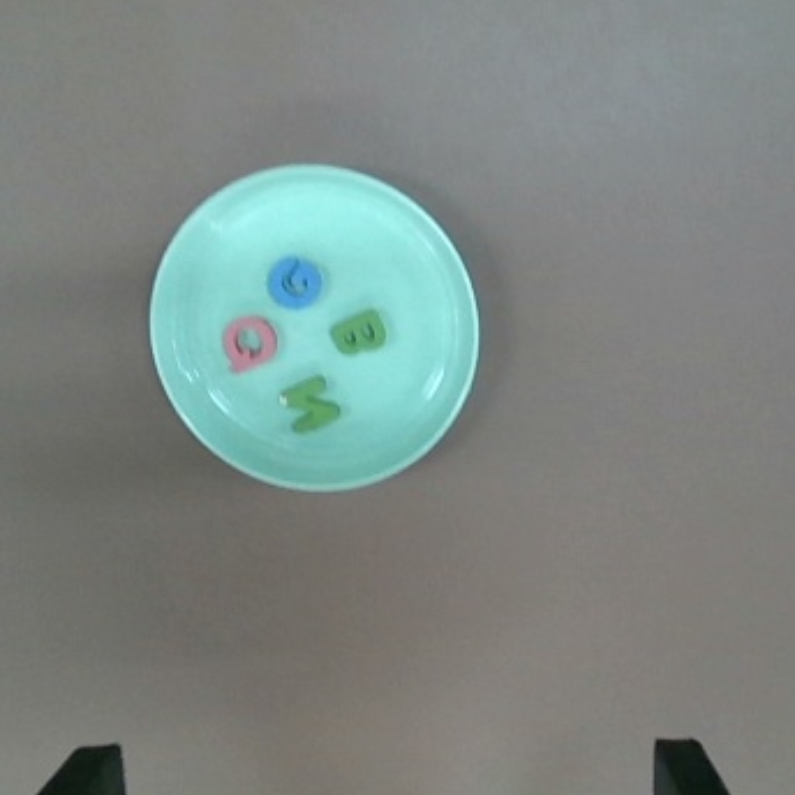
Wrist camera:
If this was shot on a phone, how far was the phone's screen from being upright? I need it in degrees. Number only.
75
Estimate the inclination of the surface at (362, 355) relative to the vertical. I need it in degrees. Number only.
85
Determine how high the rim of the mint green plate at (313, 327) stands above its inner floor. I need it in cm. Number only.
2.1
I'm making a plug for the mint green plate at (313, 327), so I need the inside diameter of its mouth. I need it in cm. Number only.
18.8
